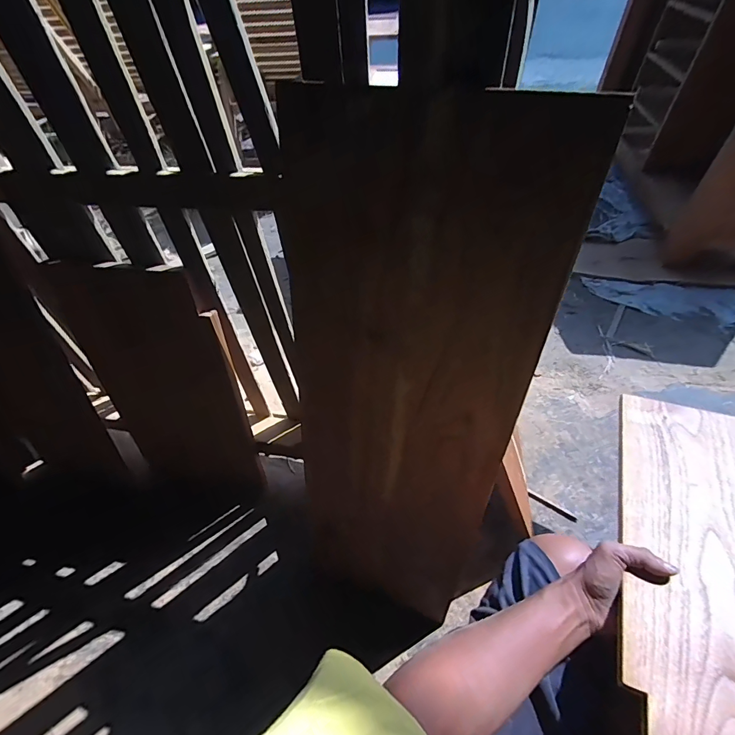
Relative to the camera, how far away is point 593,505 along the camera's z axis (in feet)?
2.442

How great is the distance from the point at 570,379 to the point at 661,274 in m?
0.766

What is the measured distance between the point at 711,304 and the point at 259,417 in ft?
4.797

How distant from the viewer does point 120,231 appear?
0.510 meters

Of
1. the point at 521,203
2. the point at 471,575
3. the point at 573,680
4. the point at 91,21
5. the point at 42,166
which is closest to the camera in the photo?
the point at 521,203

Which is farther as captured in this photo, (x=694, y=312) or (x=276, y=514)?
(x=694, y=312)

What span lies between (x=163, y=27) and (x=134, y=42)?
3.4 cm

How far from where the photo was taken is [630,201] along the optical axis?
1645mm

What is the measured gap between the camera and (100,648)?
0.629m

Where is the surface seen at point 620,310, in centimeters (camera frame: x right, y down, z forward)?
(84.1, -19.1, 127.4)

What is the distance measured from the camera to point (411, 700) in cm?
33.3

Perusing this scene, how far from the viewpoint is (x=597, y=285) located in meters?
1.359

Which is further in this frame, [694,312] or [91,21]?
[694,312]

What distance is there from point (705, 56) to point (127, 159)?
176.4 centimetres

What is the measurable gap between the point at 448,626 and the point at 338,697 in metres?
0.449

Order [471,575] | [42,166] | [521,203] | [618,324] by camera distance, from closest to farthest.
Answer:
1. [521,203]
2. [42,166]
3. [471,575]
4. [618,324]

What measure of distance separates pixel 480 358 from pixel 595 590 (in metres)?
0.309

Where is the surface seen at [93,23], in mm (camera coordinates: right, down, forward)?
(-241, -303, 337)

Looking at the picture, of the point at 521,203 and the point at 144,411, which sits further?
the point at 144,411

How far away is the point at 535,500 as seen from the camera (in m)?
0.751

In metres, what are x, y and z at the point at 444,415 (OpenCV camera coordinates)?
(0.082, 0.051, 0.408)

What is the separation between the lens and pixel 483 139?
0.267m

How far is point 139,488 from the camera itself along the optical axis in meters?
0.766
